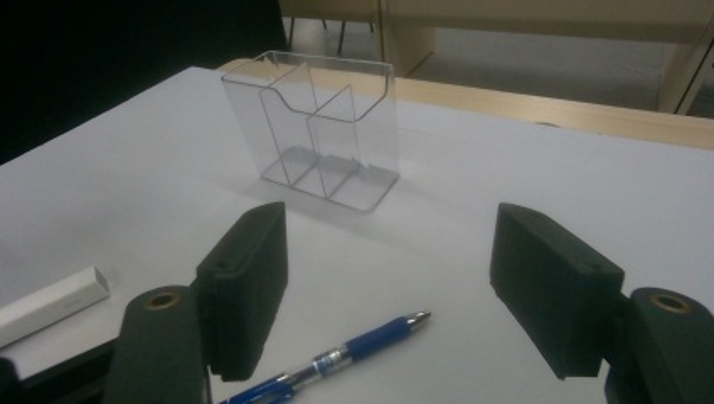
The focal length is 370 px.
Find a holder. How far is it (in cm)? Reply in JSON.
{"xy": [346, 150], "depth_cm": 26.4}
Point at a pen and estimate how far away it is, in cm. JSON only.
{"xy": [298, 377], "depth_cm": 20.2}
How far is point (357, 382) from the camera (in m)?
0.203
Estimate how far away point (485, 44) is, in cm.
229.1
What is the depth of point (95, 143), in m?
0.448
